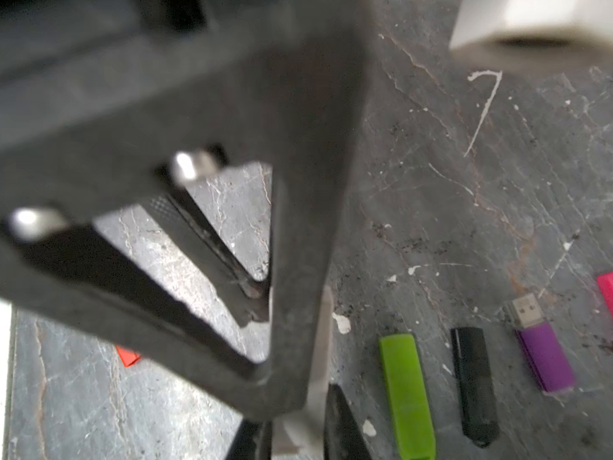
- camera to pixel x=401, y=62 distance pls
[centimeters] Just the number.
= 20.8
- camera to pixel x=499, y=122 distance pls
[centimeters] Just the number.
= 19.6
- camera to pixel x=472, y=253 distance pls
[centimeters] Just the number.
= 17.6
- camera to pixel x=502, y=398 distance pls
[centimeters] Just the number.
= 15.8
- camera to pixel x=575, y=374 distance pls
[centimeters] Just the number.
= 16.0
